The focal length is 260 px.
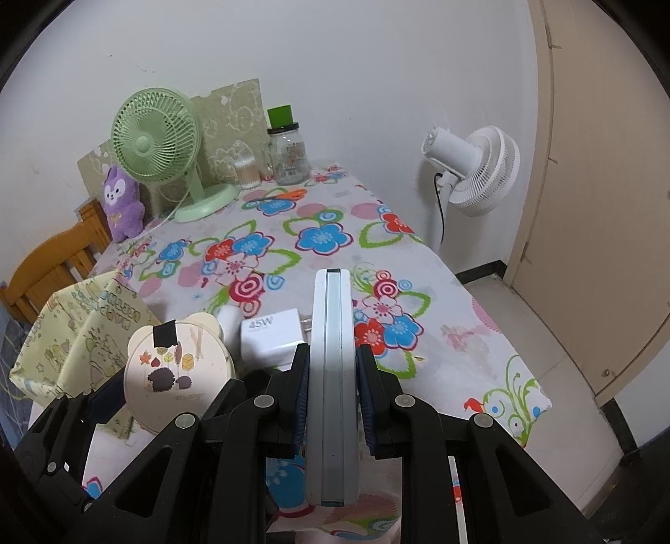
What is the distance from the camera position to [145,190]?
55.9cm

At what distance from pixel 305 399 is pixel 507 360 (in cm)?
19.5

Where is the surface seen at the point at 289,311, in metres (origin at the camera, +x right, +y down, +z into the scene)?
(-0.039, 0.022, 0.233)

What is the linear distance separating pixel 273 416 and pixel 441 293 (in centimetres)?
23.2

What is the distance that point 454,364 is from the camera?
197 millimetres

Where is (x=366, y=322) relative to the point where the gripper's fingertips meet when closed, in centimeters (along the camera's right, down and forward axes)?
(3.1, -0.2, 11.2)

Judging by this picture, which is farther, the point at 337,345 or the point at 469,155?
the point at 469,155

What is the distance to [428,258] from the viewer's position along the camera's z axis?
0.305 metres

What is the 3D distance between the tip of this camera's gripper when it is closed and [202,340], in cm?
7.7

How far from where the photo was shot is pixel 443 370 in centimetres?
19.5

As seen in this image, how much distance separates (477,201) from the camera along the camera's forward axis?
569 millimetres

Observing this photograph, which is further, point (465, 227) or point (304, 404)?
point (465, 227)

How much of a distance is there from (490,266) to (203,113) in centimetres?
142.2

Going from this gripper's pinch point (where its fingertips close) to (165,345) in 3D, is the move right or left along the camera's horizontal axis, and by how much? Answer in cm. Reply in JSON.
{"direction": "left", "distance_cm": 10.2}

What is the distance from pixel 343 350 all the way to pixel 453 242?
3.492 feet

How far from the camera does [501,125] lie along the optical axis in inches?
26.63

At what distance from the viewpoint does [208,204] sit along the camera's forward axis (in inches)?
20.08

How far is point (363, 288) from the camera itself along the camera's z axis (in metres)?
0.279

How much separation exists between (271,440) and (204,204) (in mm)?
568

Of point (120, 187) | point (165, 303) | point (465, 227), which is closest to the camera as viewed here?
point (165, 303)

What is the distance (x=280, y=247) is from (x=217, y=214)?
24.3 centimetres

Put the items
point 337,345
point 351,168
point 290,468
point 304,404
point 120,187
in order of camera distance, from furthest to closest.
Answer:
point 351,168 → point 120,187 → point 290,468 → point 337,345 → point 304,404

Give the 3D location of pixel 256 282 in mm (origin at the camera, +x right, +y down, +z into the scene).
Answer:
(-94, -6, 311)

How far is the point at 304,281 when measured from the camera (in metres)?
0.299

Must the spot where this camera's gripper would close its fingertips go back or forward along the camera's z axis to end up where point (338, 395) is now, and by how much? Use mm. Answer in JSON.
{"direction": "back", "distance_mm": 31}

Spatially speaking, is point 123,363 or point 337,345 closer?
point 337,345

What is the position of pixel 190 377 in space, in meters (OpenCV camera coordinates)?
(-0.077, 0.049, 0.119)
